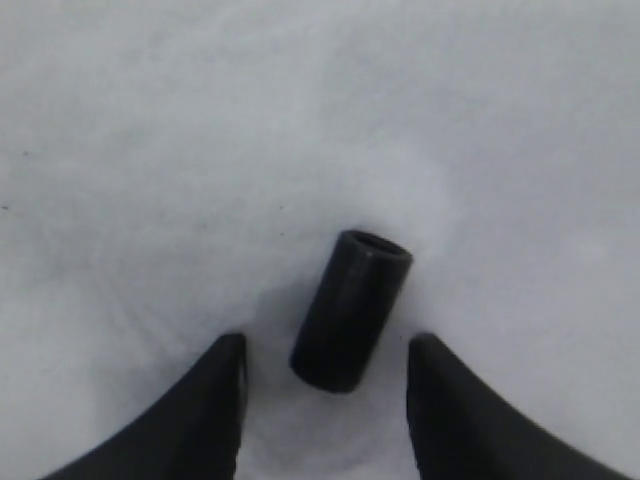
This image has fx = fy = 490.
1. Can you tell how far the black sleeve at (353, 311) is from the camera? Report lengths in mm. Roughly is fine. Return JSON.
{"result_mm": 113}
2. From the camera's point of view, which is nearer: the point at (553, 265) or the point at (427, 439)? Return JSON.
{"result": "point at (427, 439)"}
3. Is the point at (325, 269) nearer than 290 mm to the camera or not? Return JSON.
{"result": true}
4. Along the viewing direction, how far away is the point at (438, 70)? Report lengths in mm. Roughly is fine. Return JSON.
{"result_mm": 118}
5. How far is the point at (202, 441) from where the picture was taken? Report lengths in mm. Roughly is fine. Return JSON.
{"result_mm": 82}
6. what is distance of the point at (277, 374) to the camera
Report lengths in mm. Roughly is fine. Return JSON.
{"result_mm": 137}
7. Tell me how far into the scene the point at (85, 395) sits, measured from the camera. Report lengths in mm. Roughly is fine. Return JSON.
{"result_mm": 131}
